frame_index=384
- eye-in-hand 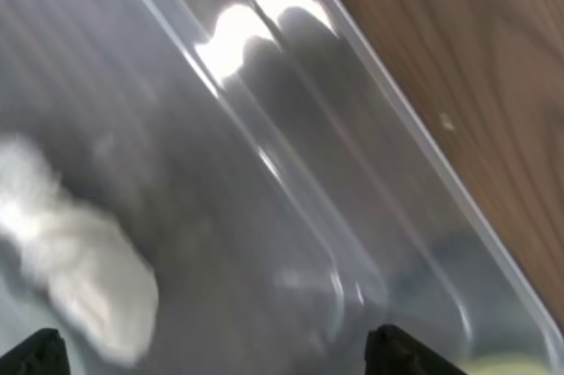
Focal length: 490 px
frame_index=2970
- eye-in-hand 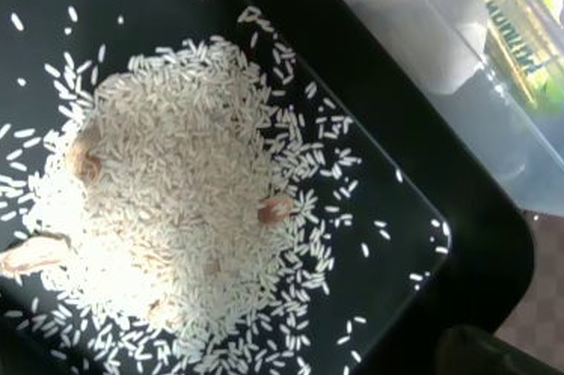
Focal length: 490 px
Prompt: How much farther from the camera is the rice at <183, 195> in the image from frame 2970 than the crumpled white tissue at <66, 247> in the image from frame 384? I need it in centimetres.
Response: 3.3cm

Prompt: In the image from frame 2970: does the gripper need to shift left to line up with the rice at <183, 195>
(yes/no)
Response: yes

